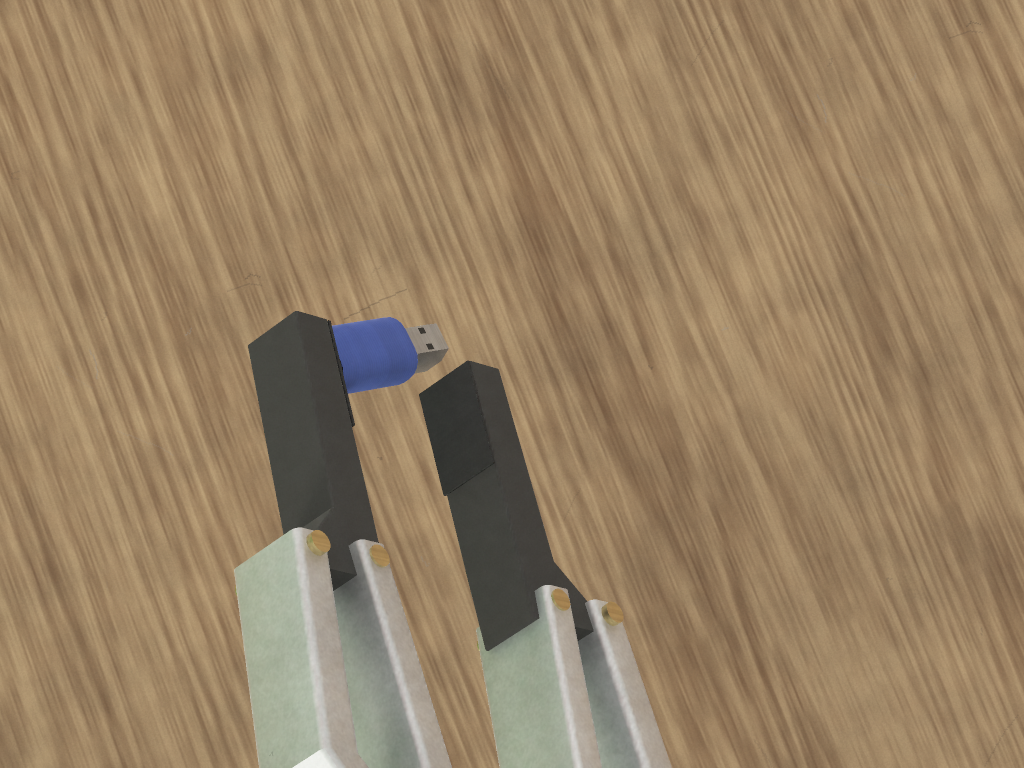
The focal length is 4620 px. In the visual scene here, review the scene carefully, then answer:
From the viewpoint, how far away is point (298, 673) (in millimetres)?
817

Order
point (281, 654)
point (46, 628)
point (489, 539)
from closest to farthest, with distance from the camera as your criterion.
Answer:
1. point (281, 654)
2. point (489, 539)
3. point (46, 628)

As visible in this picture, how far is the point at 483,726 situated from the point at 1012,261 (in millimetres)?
348

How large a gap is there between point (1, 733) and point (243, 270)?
10.12 inches

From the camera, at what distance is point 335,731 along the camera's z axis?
810 mm

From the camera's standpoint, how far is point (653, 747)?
2.872ft

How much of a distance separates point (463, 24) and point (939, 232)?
25.8 centimetres

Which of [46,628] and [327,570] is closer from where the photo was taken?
[327,570]

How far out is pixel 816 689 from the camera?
7.174ft

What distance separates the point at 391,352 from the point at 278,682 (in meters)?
0.09

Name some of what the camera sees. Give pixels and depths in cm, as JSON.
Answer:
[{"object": "plug", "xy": [386, 352], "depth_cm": 88.3}]

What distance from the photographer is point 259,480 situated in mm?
2219

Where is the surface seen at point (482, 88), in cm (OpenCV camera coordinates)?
(-1.5, -14.6, 228.4)

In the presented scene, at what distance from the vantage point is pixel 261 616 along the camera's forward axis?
83.0 cm

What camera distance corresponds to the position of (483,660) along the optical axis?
88.1cm

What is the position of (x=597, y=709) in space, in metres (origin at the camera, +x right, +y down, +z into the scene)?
(0.016, 0.062, 0.881)

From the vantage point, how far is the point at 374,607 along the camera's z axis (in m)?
0.84
